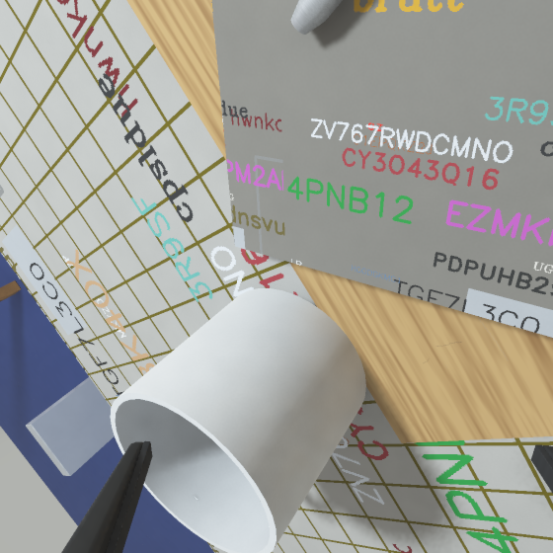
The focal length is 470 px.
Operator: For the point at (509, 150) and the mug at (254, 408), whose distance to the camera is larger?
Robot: mug at (254, 408)
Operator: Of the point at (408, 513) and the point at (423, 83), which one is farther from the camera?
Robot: point at (408, 513)
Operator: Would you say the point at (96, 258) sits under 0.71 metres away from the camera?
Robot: Yes
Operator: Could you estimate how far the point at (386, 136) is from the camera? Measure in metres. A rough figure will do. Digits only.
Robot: 0.15
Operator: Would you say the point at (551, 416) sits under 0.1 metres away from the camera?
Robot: No
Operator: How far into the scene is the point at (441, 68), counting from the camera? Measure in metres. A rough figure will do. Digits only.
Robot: 0.13
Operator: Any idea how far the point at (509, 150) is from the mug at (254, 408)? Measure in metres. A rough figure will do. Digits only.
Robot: 0.12
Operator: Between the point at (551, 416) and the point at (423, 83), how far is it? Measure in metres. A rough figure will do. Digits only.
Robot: 0.14
